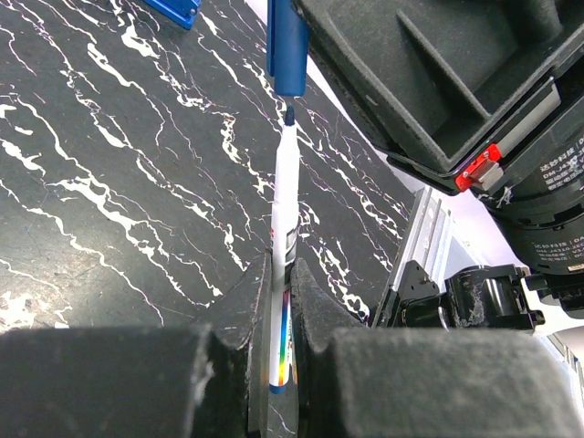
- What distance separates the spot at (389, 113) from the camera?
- about 4.8 in
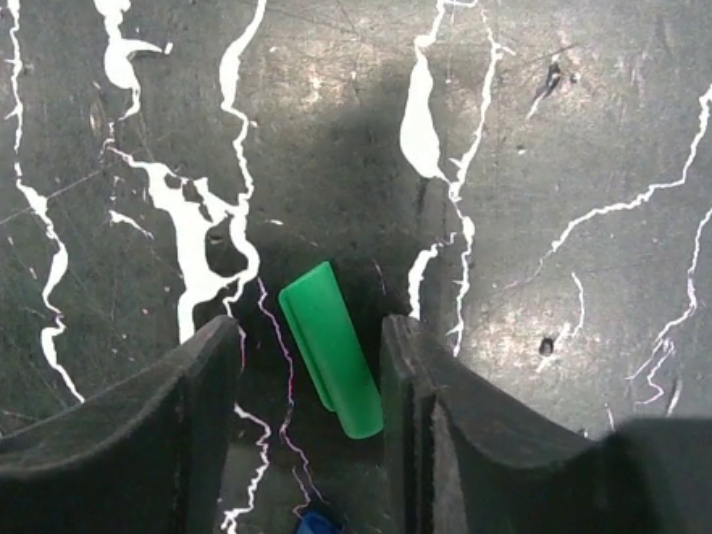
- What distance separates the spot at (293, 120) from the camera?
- about 5.6 in
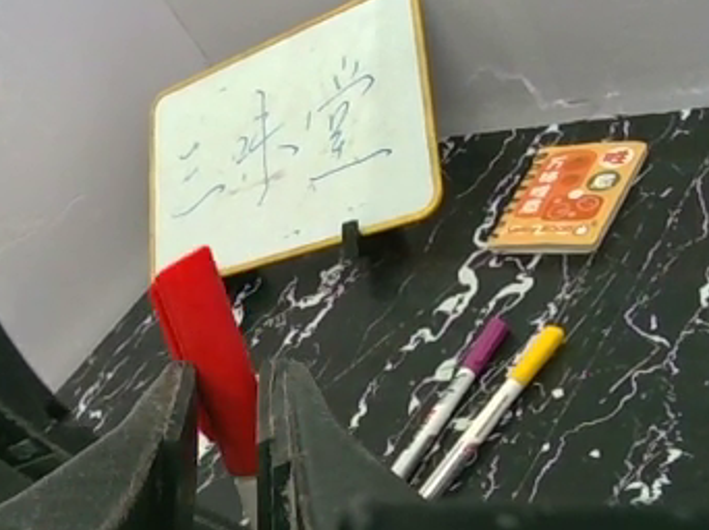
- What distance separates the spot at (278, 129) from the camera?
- about 28.1 in
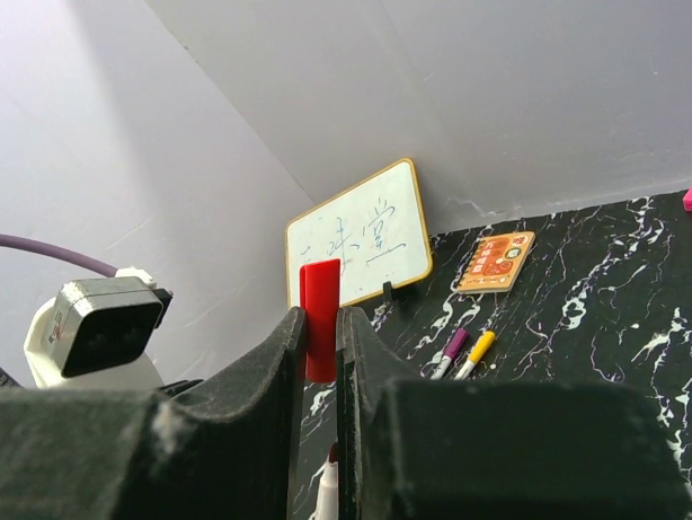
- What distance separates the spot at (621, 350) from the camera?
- about 14.9 in
